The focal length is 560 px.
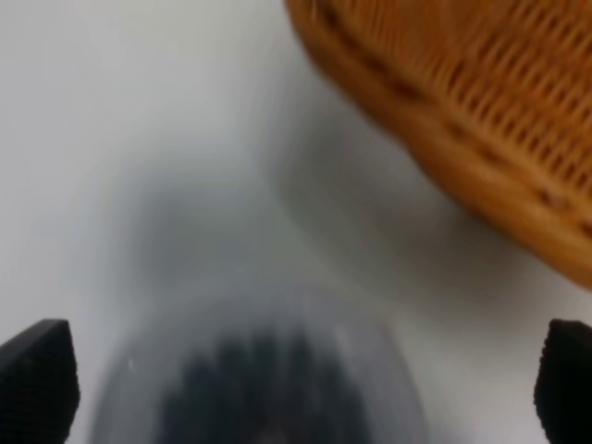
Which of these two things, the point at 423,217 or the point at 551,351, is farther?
the point at 423,217

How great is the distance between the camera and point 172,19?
26.0 centimetres

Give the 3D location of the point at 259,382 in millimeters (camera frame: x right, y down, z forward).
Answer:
(-14, 60, 212)

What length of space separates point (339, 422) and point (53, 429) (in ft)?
0.397

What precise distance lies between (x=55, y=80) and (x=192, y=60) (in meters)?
0.061

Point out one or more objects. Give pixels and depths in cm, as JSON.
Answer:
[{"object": "blurred bottle", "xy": [260, 371], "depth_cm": 21.3}]

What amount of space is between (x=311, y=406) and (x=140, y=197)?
0.356 feet

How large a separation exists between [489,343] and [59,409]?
0.156 m

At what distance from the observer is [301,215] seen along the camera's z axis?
0.757 ft

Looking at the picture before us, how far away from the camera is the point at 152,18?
0.852 ft

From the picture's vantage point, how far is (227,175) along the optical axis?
0.778ft

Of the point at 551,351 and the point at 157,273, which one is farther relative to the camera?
the point at 157,273

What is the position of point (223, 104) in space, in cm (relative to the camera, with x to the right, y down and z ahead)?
(-3.3, -5.2, 24.7)

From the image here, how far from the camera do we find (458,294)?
218 millimetres

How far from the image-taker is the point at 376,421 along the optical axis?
207 millimetres

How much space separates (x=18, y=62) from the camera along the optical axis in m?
0.254

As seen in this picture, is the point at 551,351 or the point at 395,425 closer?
the point at 551,351

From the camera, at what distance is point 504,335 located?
8.42 inches
